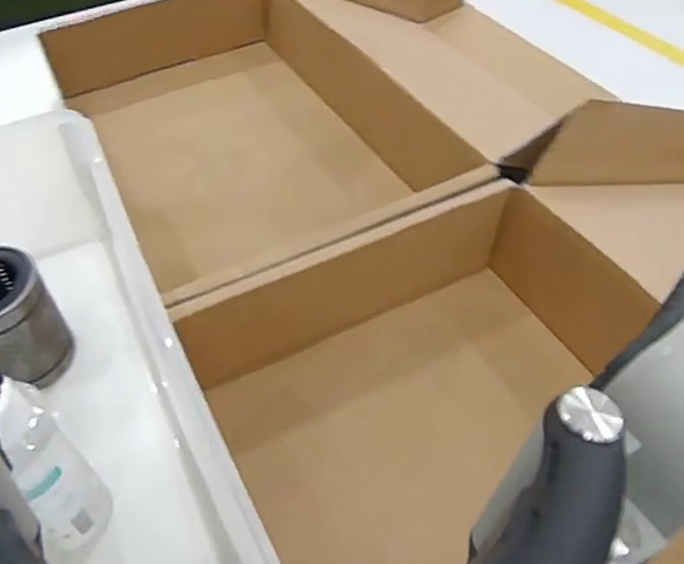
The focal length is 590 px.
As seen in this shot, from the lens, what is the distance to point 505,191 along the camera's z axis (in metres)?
0.345

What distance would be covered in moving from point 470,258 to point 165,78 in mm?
330

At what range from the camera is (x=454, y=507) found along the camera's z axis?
0.972 ft

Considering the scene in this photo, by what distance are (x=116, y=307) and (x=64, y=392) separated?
62 mm

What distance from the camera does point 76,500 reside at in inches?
9.85

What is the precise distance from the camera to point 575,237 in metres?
0.323

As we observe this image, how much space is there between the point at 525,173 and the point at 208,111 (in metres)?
0.274

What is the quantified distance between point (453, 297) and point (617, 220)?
4.14 inches

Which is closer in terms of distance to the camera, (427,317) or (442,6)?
(427,317)

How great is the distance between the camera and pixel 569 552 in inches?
2.90

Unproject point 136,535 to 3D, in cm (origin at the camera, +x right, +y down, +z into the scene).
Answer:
(-10.2, 12.4, 28.4)

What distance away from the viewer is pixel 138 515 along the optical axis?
0.289 m

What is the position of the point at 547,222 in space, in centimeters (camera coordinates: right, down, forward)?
(11.3, -3.3, 33.4)

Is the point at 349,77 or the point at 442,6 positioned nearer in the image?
the point at 349,77

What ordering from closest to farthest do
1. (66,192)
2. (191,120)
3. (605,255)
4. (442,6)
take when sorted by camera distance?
(605,255), (66,192), (191,120), (442,6)

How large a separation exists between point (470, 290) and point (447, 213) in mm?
69

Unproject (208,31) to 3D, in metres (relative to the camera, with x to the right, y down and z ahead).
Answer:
(-0.127, -0.234, 0.524)

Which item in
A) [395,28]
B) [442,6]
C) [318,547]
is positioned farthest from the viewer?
[442,6]

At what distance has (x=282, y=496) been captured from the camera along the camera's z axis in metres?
0.295

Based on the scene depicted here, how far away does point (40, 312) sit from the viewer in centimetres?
29.6

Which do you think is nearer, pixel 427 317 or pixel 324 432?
pixel 324 432

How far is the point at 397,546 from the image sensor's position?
11.17 inches

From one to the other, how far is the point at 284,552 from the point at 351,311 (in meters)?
0.133
